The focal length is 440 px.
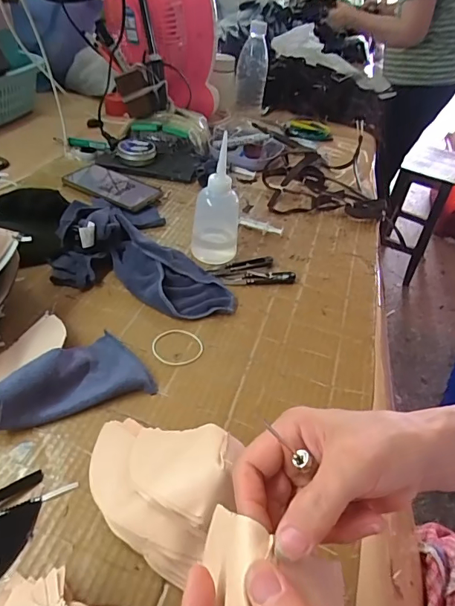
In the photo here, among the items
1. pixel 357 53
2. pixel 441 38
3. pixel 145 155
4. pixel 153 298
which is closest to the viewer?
pixel 153 298

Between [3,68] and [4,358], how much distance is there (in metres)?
0.638

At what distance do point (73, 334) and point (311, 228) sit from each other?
415 millimetres

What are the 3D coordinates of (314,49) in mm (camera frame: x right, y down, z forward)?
(248, -725, 1257)

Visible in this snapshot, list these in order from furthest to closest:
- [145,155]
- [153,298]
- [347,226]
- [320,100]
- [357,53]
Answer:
[357,53]
[320,100]
[145,155]
[347,226]
[153,298]

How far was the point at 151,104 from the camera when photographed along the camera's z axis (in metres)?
0.848

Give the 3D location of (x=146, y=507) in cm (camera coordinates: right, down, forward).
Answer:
(-5.9, 14.8, 31.7)

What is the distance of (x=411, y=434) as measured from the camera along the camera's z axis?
0.242 m

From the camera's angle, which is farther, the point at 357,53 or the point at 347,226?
the point at 357,53

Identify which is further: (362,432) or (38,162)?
(38,162)

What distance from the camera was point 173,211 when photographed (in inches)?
27.96

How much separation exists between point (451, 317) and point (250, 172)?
1.404m

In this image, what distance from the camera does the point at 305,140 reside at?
3.388ft

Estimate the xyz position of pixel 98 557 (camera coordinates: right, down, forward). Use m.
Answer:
(-0.097, 0.191, 0.328)

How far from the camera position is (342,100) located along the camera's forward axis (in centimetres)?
120.7

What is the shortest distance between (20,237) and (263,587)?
1.231ft

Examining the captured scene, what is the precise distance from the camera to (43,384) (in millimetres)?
406

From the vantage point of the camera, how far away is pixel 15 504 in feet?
1.144

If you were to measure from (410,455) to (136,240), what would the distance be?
0.431 m

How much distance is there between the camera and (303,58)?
124.7 centimetres

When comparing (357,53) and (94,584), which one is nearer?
(94,584)

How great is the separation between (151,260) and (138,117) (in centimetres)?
42.1

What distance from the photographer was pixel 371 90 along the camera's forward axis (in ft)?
4.115
